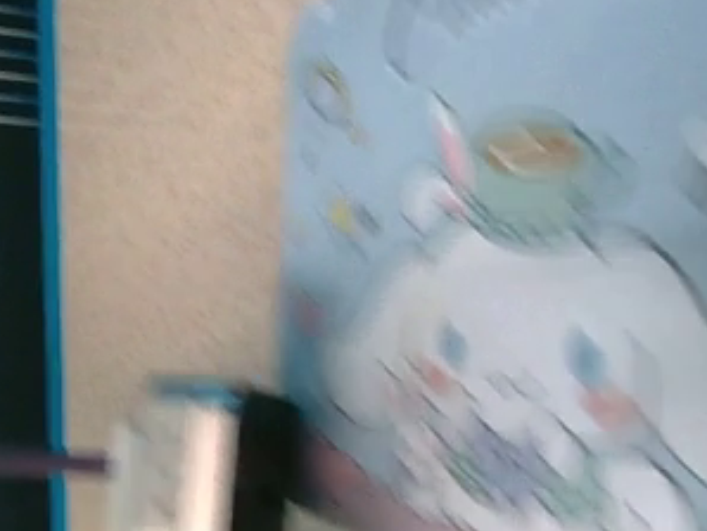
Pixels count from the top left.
Input: distance from camera to the spot at pixel (169, 131)? Report lengths in cm. Roughly is fine. Spell it out.
Output: Fifty-one centimetres.
Input: Please report the distance between the lens and the spot at pixel (404, 340). Report lengths in cm. Roughly is fine. Spell it out.
Output: Twenty centimetres.
Input: depth check: the spot at pixel (432, 468) vs the spot at pixel (29, 321), which is farther
Output: The spot at pixel (29, 321).
Input: Determine the distance from the spot at pixel (169, 131) to the spot at pixel (625, 290). Report lengths in cm. Roughly is fine. Spell it out.
Output: Thirty-nine centimetres.
Input: is the spot at pixel (67, 13) behind the spot at pixel (625, 290) depth-wise
(yes/no)
Output: Yes.
